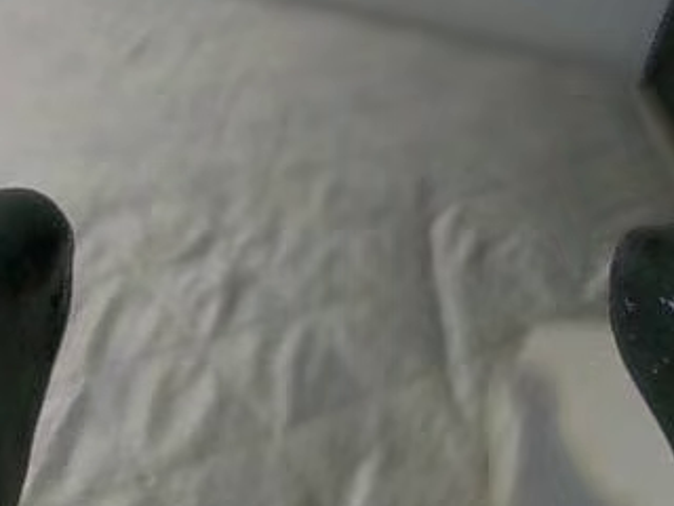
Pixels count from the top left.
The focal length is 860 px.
1. Report the depth value at pixel [656, 319].
(A) 9.5 cm (B) 4.5 cm
A
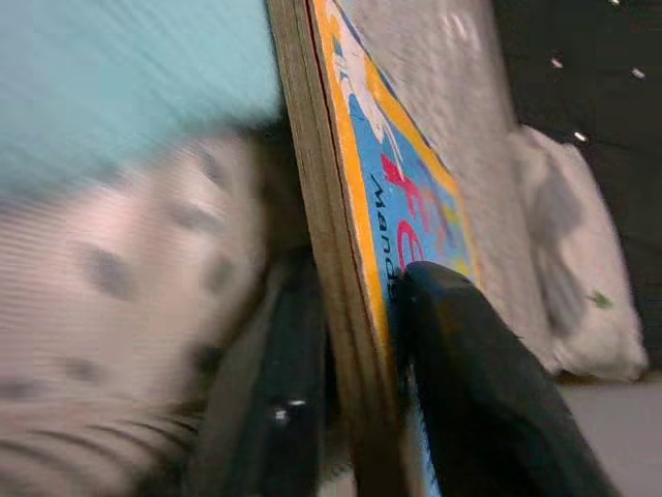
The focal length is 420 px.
2. Report the depth value at pixel [73, 228].
(A) 10.5 cm (B) 3.9 cm (C) 2.4 cm (D) 6.4 cm
D
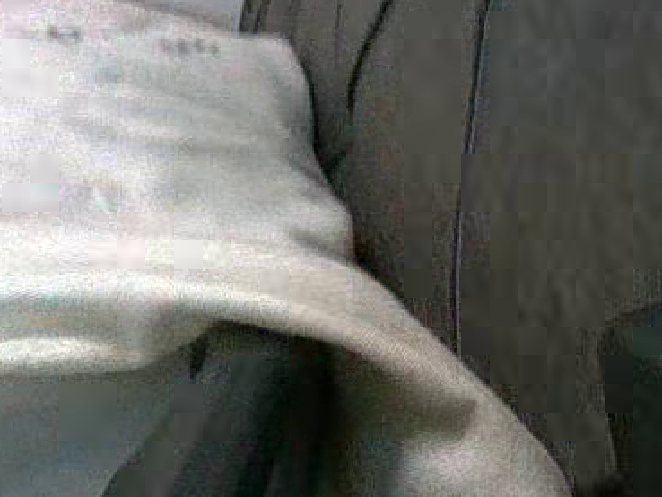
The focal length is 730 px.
3. Report the depth value at pixel [266, 465].
(A) 10.4 cm (B) 6.8 cm (C) 15.9 cm
B
